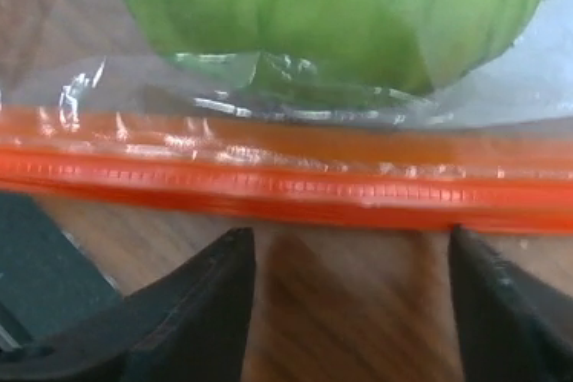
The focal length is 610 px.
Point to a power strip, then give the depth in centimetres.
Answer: Not in view.
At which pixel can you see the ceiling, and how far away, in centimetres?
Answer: Not in frame.
